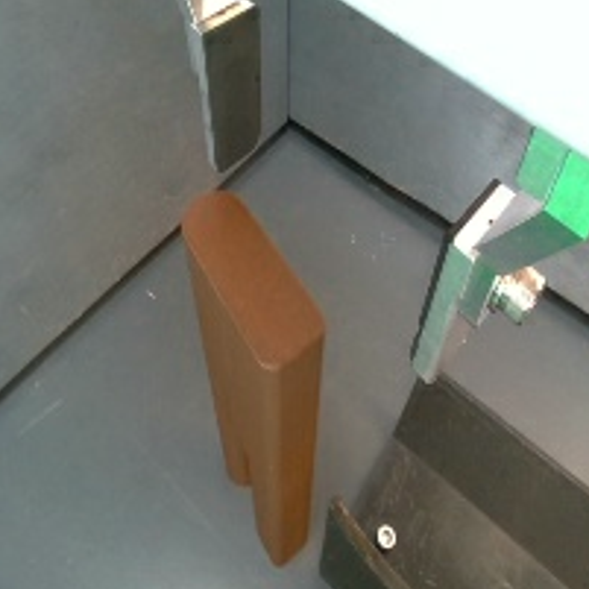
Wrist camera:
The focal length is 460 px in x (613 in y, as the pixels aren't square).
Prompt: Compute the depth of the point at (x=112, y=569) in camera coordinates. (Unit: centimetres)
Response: around 24.5 cm

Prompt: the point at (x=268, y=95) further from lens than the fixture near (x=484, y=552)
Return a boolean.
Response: true

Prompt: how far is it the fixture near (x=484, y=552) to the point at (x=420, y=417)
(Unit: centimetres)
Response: around 6.4 cm

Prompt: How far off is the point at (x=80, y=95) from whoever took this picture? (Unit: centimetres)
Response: around 32.5 cm

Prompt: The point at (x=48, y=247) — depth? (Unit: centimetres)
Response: around 30.9 cm

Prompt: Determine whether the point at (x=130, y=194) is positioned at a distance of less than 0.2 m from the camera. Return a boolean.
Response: false

